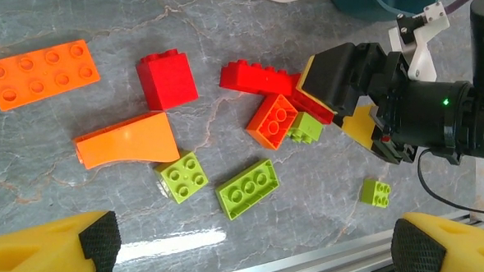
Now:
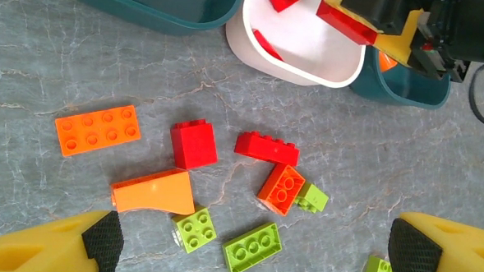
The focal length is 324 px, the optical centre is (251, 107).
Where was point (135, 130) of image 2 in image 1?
[92, 70]
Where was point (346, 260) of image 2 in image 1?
[342, 187]
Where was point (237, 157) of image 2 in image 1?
[220, 92]
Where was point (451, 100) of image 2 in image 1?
hidden
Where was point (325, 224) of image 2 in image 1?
[320, 154]
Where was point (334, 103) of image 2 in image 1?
[318, 23]
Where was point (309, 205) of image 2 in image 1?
[303, 136]
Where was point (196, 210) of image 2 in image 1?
[181, 156]
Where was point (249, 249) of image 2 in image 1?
[245, 190]
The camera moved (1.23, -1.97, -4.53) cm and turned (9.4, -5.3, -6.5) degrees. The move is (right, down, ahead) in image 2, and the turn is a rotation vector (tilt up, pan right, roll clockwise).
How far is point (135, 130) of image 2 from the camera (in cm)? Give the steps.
Same point in image 1: (92, 70)
Lens distortion: small
With the camera's turn undone = (92, 70) rotated by (-9.4, 5.3, 6.5) degrees = (131, 108)
Disparity in y = 108 - 130 = -22 px
Pixels from centre = 108 - 107 = 1 px
Depth = (focal length * move down - pixels from centre * move ahead) / disparity = (324 * (-1.97) - 1 * (-4.53)) / (-22) = (-638.28 - (-4.53)) / (-22) = -633.75 / (-22) = 28.8 cm
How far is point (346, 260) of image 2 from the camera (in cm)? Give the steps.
Same point in image 1: (342, 187)
Lens distortion: small
With the camera's turn undone = (342, 187) rotated by (-9.4, 5.3, 6.5) degrees = (368, 263)
Disparity in x = 368 - 346 = 22 px
Pixels from centre = 368 - 251 = 117 px
Depth = (focal length * move right - pixels from centre * move ahead) / disparity = (324 * 1.23 - 117 * (-4.53)) / 22 = (398.52 - (-530.01)) / 22 = 928.53 / 22 = 42.2 cm
